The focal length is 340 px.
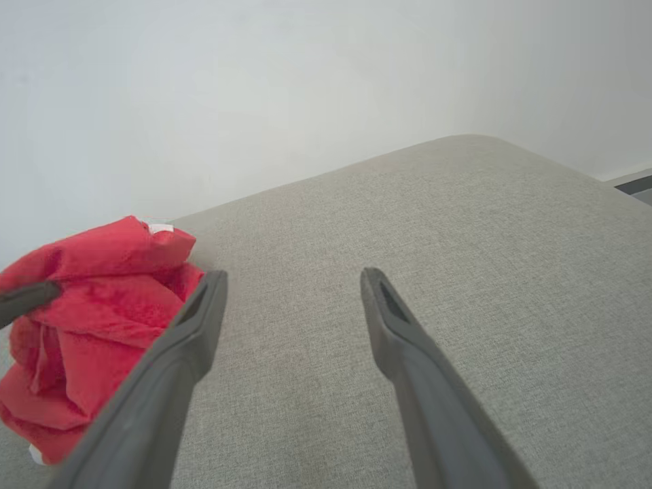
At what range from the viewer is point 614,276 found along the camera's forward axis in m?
0.244

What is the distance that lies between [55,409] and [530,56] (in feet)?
2.776

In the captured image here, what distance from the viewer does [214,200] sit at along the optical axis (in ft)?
2.223

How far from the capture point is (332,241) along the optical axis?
0.340 meters

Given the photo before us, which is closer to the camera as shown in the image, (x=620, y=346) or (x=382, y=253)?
(x=620, y=346)

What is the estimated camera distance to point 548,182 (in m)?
0.364

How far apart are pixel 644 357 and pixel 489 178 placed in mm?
240

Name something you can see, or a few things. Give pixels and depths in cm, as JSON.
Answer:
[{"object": "garment", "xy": [95, 319], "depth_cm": 20.5}]

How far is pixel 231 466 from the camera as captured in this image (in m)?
0.189

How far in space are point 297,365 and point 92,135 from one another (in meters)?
0.600

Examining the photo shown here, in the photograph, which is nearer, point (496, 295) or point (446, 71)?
point (496, 295)

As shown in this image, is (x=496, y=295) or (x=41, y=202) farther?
(x=41, y=202)

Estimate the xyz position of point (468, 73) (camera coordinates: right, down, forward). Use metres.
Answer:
(0.263, -0.314, 0.641)

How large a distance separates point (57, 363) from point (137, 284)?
0.239 feet

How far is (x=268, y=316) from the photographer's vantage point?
27.3cm

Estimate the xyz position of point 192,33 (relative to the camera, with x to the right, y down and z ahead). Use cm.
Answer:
(-21.4, -33.9, 53.7)

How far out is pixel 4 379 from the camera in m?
0.212

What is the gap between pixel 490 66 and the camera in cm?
64.1
